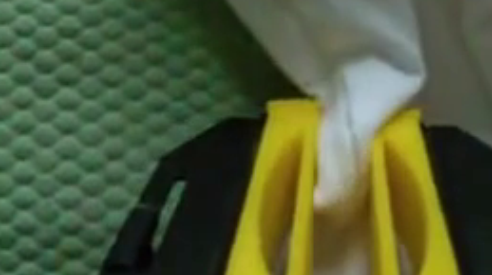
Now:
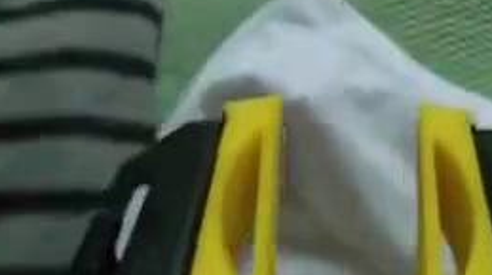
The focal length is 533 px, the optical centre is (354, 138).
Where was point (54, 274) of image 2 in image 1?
out of view
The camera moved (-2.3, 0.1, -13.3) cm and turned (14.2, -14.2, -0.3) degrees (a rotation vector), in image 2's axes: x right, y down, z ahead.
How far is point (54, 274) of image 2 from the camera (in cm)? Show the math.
Same point in image 1: out of view, so can't triangulate
Depth ≈ 23.5 cm
